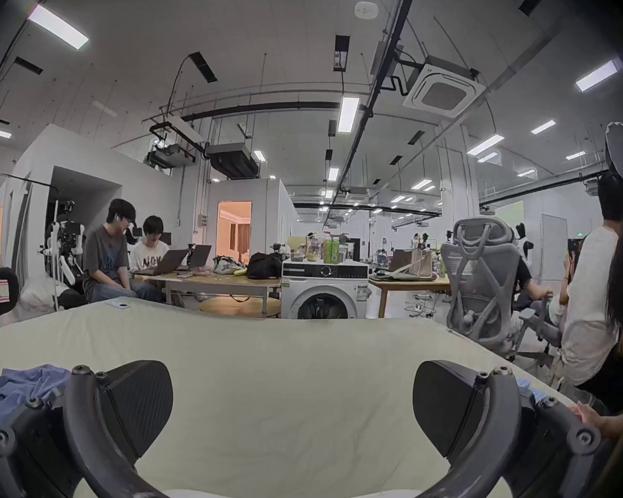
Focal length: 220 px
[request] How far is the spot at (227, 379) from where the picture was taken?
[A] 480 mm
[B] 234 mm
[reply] A
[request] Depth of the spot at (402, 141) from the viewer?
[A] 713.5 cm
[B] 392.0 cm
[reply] A
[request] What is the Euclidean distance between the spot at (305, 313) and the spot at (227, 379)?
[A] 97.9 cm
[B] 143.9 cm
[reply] A
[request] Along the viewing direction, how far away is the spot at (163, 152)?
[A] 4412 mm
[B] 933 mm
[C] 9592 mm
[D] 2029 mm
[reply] A
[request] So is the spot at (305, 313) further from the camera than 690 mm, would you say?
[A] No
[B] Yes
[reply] B
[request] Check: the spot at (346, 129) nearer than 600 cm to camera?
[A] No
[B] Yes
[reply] B
